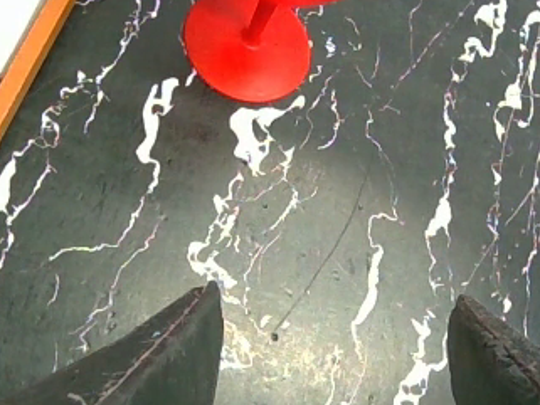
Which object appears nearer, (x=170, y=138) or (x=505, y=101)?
(x=170, y=138)

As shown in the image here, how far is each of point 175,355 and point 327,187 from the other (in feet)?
0.906

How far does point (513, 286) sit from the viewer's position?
0.398 meters

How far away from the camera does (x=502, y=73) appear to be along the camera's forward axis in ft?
1.441

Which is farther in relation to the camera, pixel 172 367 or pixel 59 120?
pixel 59 120

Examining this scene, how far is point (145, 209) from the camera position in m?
0.350

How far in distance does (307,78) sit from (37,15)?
0.149m

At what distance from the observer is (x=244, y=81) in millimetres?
382

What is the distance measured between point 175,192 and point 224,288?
0.187 ft

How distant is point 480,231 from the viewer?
0.402 meters

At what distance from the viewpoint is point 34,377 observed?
0.316m

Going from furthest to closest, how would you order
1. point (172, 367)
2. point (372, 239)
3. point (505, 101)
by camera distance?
1. point (505, 101)
2. point (372, 239)
3. point (172, 367)

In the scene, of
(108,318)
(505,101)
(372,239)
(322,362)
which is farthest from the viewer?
(505,101)

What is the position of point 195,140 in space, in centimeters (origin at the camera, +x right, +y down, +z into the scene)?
(-3.9, -3.4, 36.7)

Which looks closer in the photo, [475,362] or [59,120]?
[475,362]

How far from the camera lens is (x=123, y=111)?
36.1cm

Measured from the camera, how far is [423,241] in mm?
389

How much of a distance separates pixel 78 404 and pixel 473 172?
36.4 cm

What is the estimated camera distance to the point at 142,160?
357 millimetres

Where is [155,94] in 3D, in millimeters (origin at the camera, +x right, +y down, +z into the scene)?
(-61, -58, 368)

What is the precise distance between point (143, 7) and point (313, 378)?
225mm

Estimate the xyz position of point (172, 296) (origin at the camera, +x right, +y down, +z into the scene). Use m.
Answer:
(-0.049, 0.048, 0.342)

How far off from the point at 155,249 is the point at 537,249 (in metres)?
0.239
